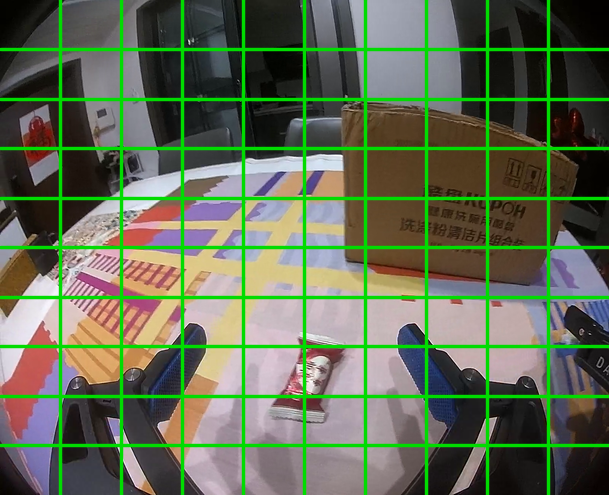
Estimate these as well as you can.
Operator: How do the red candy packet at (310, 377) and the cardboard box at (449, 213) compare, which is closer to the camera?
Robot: The red candy packet.
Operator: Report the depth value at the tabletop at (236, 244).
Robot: 29.6cm.
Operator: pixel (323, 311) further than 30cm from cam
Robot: No.
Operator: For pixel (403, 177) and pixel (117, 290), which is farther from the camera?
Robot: Pixel (117, 290).
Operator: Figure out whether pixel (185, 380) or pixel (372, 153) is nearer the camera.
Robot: Pixel (185, 380).
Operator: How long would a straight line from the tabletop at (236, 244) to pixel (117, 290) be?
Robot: 18.8cm.
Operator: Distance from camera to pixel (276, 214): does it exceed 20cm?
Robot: Yes.
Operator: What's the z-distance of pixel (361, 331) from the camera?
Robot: 17.7cm.
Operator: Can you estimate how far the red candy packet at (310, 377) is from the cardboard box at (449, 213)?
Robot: 16.7cm.
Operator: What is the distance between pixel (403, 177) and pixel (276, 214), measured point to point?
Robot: 21.7cm.
